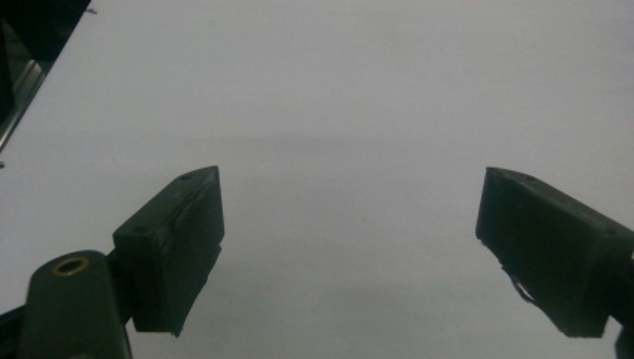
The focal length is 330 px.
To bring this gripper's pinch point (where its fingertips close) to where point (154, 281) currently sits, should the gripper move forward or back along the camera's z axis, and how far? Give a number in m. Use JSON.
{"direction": "back", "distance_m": 0.050}

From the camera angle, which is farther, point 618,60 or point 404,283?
point 618,60

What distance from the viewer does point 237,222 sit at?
0.14 metres

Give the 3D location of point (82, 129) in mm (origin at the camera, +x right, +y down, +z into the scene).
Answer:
(-112, -24, 154)

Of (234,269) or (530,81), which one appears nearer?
(234,269)

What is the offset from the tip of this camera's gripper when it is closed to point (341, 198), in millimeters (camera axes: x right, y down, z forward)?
(2, 1, 34)

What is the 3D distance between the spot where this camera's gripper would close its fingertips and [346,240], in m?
0.03

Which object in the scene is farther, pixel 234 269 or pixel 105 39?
pixel 105 39

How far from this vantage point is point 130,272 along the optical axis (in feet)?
0.21

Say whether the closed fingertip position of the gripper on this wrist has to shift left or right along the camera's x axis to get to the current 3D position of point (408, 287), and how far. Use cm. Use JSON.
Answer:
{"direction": "right", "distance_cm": 2.6}

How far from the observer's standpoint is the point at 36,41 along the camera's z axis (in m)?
1.00

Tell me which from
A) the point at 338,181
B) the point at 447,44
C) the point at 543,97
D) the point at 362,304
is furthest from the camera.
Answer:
the point at 447,44

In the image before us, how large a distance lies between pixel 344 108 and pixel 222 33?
99mm

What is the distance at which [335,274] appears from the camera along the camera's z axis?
127 millimetres

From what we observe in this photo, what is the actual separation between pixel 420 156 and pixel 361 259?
0.07 metres

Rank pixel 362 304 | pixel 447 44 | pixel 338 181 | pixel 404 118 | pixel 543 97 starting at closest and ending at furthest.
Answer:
pixel 362 304
pixel 338 181
pixel 404 118
pixel 543 97
pixel 447 44

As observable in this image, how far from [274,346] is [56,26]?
1308 mm

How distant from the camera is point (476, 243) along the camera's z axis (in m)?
0.14

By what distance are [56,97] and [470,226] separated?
0.696ft

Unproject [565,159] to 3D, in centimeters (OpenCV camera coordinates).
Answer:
(13.7, -1.1, 17.7)

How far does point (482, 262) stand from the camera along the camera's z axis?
13.6 cm

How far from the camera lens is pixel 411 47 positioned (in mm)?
225

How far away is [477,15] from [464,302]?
239mm

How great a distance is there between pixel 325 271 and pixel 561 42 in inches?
10.51

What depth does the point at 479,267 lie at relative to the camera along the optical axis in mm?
134

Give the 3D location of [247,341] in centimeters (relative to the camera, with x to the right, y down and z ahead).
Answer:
(-2.4, 5.5, 11.0)

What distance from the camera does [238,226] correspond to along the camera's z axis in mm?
134
